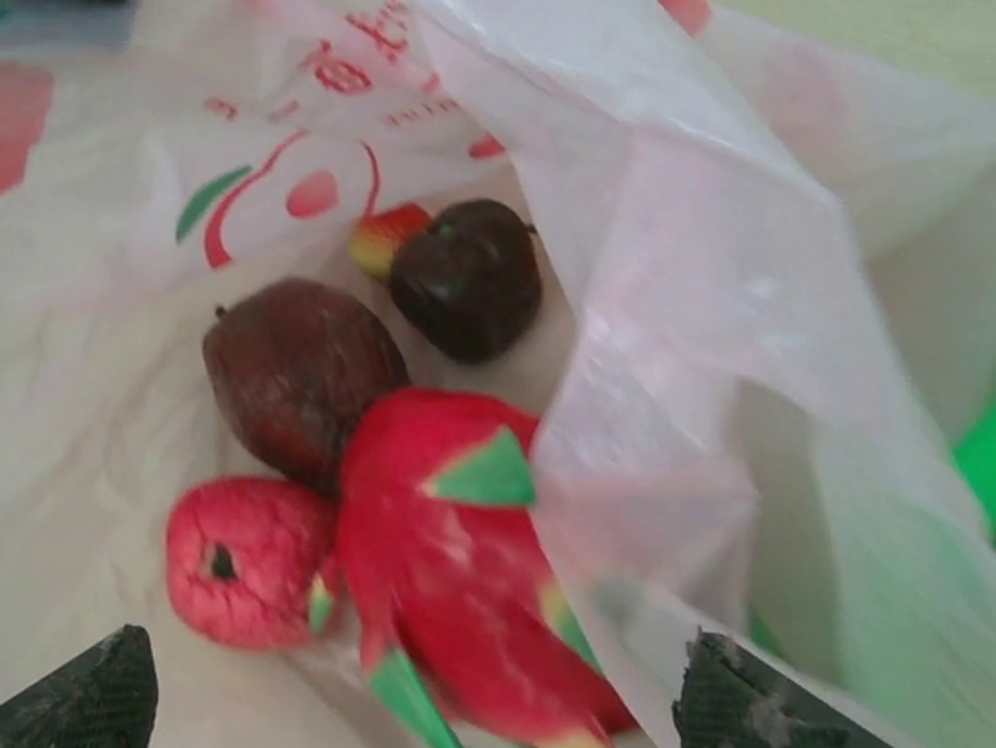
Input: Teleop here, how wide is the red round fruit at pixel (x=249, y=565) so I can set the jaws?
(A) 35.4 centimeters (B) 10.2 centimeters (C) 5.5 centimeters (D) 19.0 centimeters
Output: C
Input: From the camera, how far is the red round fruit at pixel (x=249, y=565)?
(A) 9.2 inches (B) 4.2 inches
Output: A
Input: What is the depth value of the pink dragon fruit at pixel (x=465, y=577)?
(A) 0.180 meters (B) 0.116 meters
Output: A
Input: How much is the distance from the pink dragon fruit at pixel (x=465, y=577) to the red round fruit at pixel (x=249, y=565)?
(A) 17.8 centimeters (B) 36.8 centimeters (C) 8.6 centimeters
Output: C
